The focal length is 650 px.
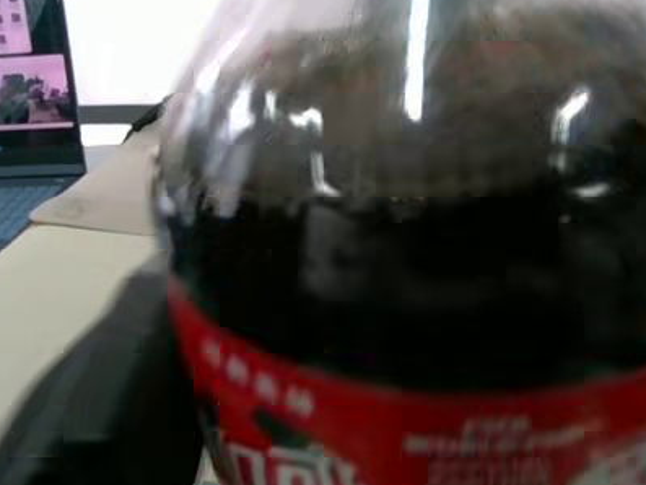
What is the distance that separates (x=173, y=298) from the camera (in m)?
0.066

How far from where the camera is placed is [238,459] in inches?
2.61

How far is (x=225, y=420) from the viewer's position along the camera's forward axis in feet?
0.212

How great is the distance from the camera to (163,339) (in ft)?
0.227

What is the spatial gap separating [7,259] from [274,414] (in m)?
0.371

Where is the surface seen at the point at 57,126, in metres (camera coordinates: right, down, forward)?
(-0.296, -0.131, 0.741)

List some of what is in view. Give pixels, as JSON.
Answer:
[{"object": "bottle", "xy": [459, 306]}]

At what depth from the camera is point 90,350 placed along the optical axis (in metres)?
0.069

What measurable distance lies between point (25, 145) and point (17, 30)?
4.95 inches

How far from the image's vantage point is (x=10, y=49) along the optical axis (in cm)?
72.4

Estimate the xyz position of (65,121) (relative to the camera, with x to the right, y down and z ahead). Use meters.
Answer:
(-0.286, -0.136, 0.739)

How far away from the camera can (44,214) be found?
427mm

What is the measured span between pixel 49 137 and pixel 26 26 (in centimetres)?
12.1

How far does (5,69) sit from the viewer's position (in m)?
0.730

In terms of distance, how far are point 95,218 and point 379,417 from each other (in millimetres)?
386
